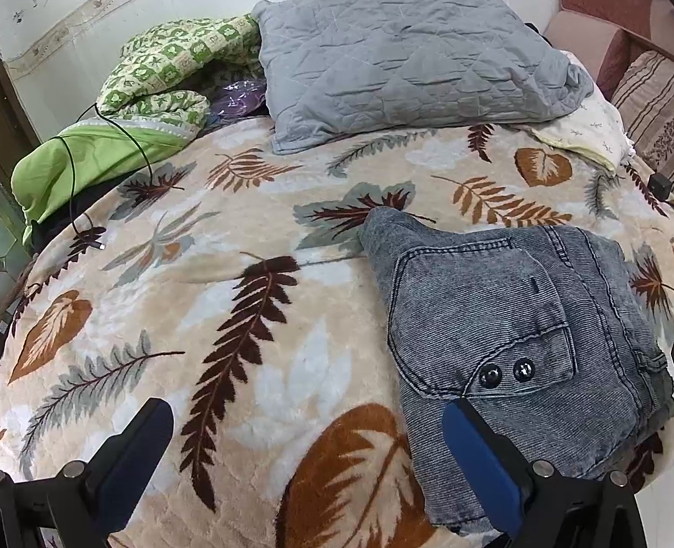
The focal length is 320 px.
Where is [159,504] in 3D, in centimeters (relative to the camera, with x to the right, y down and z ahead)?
(-12.5, 16.2, 15.7)

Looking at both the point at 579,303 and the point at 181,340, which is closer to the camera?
the point at 579,303

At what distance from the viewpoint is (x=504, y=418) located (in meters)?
0.149

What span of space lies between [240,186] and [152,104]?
311 millimetres

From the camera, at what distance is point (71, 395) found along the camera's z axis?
21.3 centimetres

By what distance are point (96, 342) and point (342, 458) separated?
270 millimetres

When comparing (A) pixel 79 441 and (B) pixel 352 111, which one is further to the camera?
(B) pixel 352 111

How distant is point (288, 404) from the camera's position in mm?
206

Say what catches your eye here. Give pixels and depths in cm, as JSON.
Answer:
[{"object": "leaf-print blanket", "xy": [224, 285], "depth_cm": 29.2}, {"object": "grey quilted pillow", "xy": [406, 56], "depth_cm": 44.4}, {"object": "grey denim pants", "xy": [504, 337], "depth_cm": 17.4}]

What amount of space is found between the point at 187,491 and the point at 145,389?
3.74 inches

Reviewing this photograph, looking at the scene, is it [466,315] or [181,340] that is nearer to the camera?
[466,315]

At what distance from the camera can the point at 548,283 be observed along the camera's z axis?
17.6 centimetres

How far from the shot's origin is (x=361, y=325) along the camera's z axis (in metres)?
0.249

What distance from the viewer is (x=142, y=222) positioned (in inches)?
16.56

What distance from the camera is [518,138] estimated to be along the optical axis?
485 millimetres

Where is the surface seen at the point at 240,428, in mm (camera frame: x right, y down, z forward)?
(-65, 106, 194)

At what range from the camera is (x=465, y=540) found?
149mm

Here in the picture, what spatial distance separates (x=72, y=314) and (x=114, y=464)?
0.349 m
